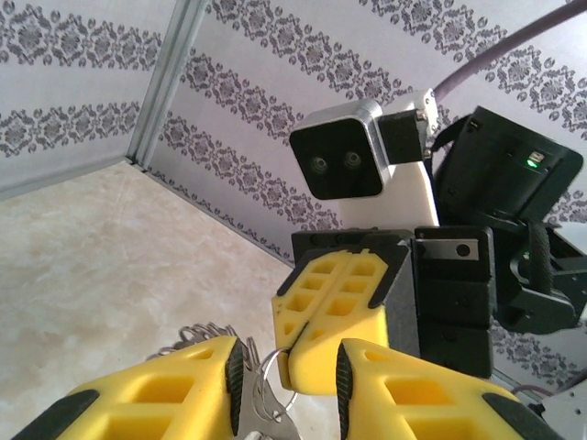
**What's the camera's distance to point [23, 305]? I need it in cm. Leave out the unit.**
37.5

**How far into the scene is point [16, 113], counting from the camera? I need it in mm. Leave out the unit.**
468

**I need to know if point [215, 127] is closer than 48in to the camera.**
Yes

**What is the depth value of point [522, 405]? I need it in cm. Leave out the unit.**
6.1

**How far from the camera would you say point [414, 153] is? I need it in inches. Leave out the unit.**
6.3

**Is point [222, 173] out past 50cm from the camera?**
Yes

